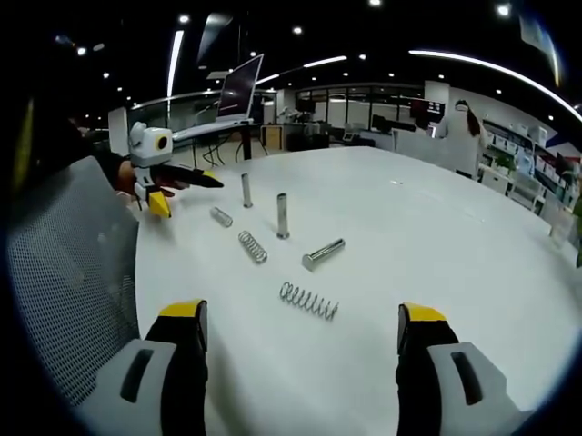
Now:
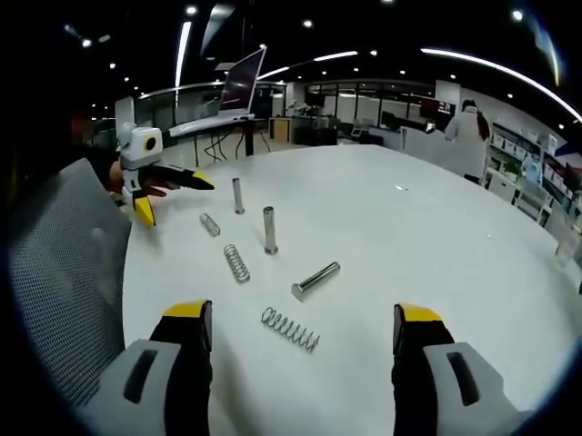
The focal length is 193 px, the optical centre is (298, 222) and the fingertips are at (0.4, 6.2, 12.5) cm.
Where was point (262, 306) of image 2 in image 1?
[279, 283]
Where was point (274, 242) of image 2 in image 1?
[286, 228]
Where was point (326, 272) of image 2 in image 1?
[333, 247]
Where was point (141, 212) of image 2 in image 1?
[156, 204]
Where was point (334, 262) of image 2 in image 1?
[339, 239]
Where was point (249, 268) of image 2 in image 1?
[266, 249]
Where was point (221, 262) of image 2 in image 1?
[236, 248]
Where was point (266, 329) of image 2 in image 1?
[285, 304]
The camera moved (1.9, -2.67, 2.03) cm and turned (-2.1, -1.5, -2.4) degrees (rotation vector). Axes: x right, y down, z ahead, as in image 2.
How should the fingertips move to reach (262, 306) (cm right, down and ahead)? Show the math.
Same point in image 1: (279, 283)
Lens distortion: too large to triangulate
Depth ≈ 16.7 cm
Right of the camera ≈ -3.4 cm
Down from the camera ≈ 8.0 cm
Offset = (right, down, depth) - fingertips = (-3.4, 8.0, 16.7) - (0.4, 6.2, 12.5) = (-3.8, 1.8, 4.2) cm
Would the fingertips close on that exact spot? no
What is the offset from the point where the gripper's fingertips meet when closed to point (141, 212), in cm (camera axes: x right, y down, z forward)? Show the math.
Same point in image 1: (156, 204)
Lens distortion: too large to triangulate
Depth ≈ 19.5 cm
Right of the camera ≈ -21.0 cm
Down from the camera ≈ -1.3 cm
Offset = (right, down, depth) - fingertips = (-21.0, -1.3, 19.5) - (0.4, 6.2, 12.5) = (-21.4, -7.5, 7.0) cm
Would the fingertips close on that exact spot? no
